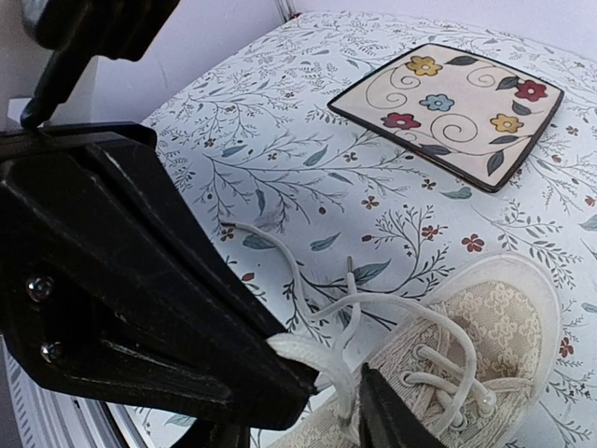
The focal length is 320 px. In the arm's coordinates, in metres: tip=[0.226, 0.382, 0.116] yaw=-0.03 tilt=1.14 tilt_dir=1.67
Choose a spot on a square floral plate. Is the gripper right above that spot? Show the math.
Square floral plate: pixel (463, 109)
Spot straight below the gripper: (304, 385)
Offset right in the image ≈ 0.152 m
Offset up in the image ≈ 0.256 m
Image right, in the arm's axes = (cos(yaw), sin(yaw)) = (cos(-0.03), sin(-0.03)) = (1.000, -0.030)
Image up, in the arm's axes = (-sin(yaw), cos(yaw)) = (0.030, 1.000)
Move = offset right * image right + offset up * image up = 0.152 * (1.000, -0.030) + 0.256 * (0.030, 1.000) = (0.160, 0.251) m
New position = tip + move = (0.226, 0.382) + (0.160, 0.251) = (0.386, 0.633) m
Length of the move = sqrt(0.160^2 + 0.251^2) = 0.298 m
Lined up (within 0.02 m)? 0.298 >= 0.02, so no
